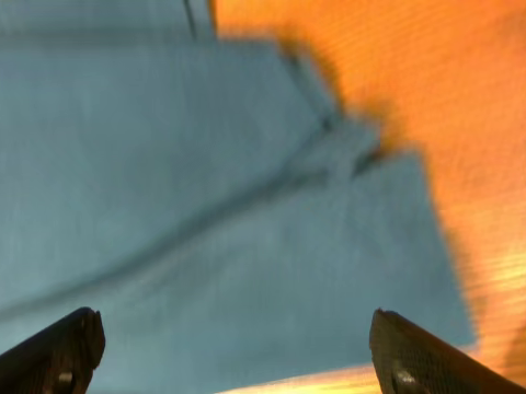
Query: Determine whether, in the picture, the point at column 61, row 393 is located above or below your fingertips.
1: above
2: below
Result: 2
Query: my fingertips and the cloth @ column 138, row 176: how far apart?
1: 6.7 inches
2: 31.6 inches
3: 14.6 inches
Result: 1
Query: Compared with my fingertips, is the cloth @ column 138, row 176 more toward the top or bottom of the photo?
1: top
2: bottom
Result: 1
